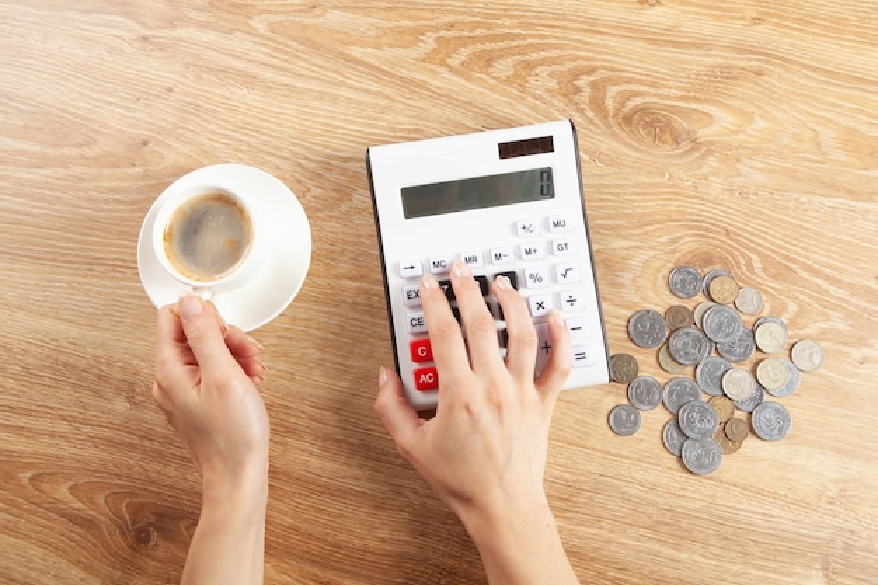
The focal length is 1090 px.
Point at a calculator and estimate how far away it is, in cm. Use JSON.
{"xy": [490, 236], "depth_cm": 71.9}
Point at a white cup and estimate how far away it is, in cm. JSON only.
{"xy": [209, 237], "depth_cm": 72.2}
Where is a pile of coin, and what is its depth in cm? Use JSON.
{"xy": [713, 371], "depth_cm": 75.0}
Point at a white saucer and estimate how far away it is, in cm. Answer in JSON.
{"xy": [274, 265], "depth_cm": 72.7}
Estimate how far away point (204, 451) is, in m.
0.69
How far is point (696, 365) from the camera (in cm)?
75.1
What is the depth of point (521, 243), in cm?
71.9
